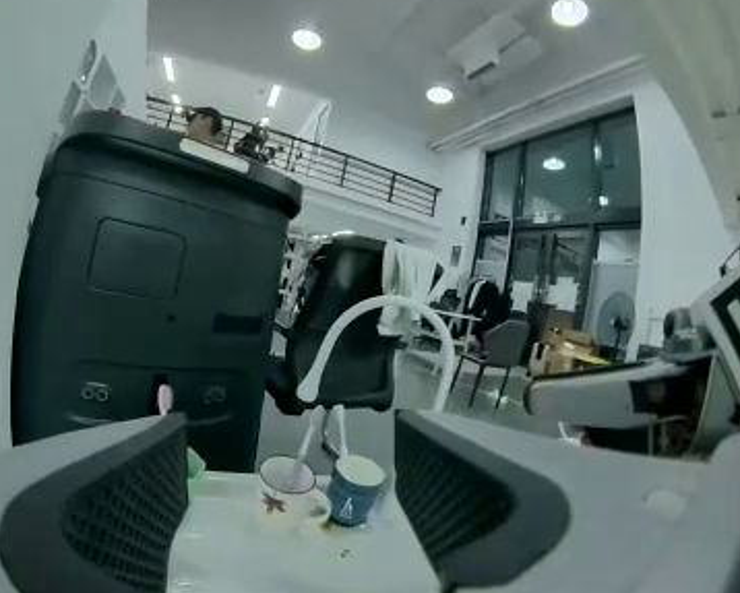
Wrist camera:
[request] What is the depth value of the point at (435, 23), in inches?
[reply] 150.2 inches
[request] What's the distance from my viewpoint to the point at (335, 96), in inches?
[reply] 212.6 inches
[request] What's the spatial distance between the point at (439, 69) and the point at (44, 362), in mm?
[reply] 6272 millimeters
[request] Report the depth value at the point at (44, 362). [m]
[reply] 0.349 meters
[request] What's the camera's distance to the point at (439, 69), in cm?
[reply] 473.8 centimeters
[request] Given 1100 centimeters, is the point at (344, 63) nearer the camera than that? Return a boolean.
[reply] True
